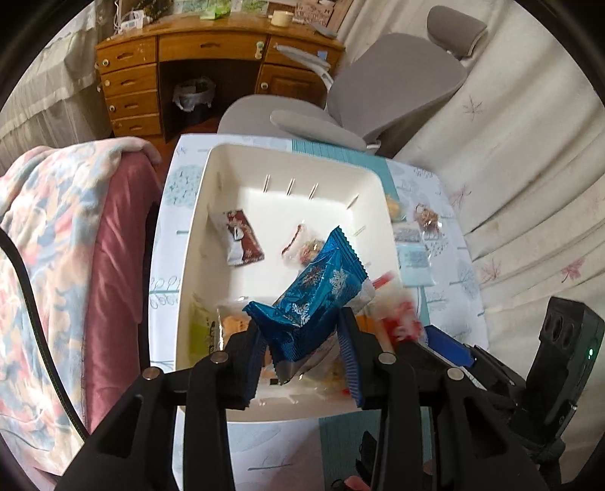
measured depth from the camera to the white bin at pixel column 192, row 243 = 22.0 cm.
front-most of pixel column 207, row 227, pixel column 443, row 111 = Pixel column 207, row 227.
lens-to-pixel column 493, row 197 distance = 38.9 cm.
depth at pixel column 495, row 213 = 39.0 cm.
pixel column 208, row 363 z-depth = 7.1 cm.
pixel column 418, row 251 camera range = 37.6 cm.
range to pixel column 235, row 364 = 7.5 cm.
